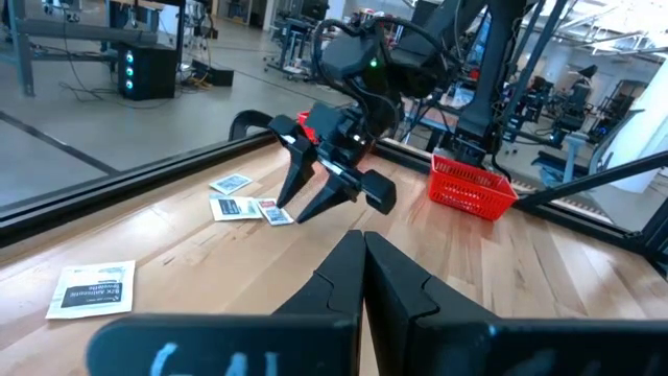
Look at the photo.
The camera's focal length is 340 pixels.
If you wanted to hide one of these under the other, which would go on top, the red basket seen at [472, 189] or the white packet seen at [94, 288]? Answer: the red basket
At the same distance, could all of the white packet seen at [94, 288] be captured in a frame sized to just contain the red basket seen at [472, 189]? Answer: yes
